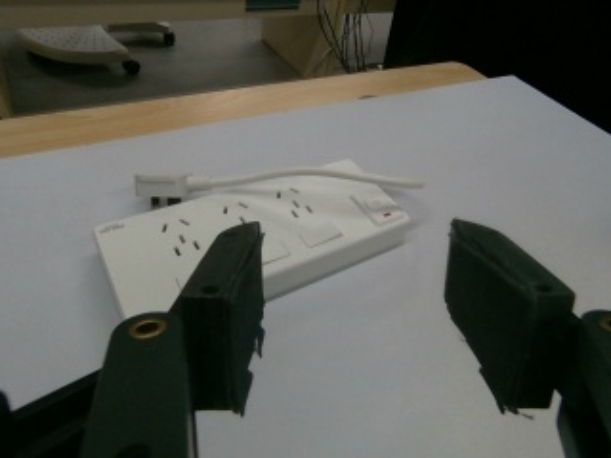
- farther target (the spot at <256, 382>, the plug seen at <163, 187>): The plug seen at <163, 187>
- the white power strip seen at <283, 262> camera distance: 272mm
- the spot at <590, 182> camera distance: 441mm
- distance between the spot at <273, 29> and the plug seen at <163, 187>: 1931mm
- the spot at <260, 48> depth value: 2031mm
